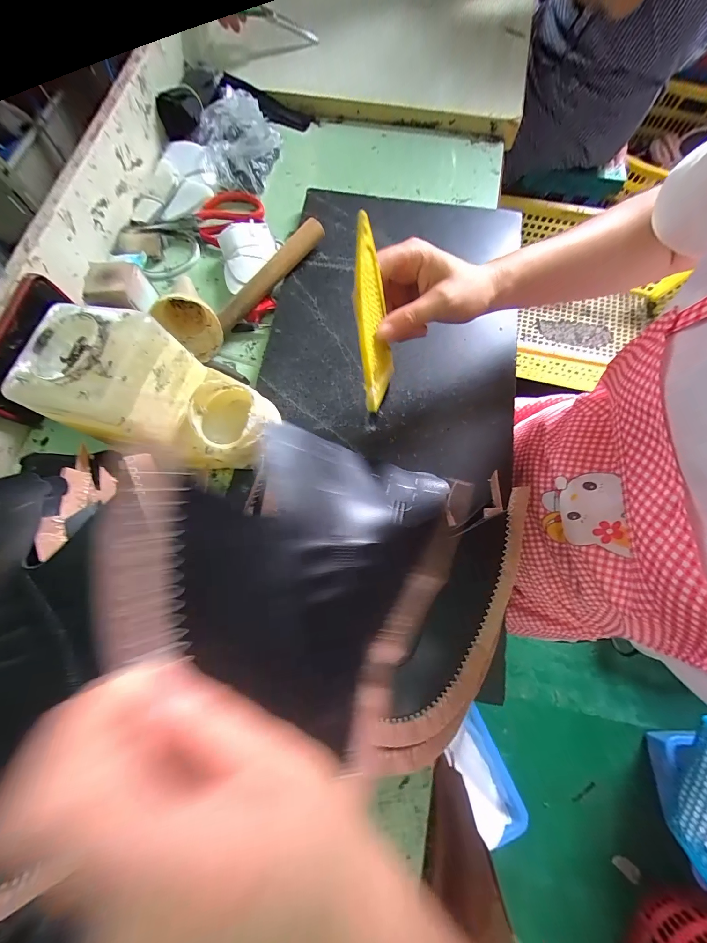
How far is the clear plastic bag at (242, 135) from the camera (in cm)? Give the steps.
Edge pixels: (205, 108), (263, 192)
True size ≈ 14.9 cm
Size in the image = sqrt((263 - 205)^2 + (192 - 108)^2) = 102 px
Focal length ≈ 320 px
Distance from the camera = focal length * true size / size in the image = 320 * 14.9 / 102 = 46.7 cm
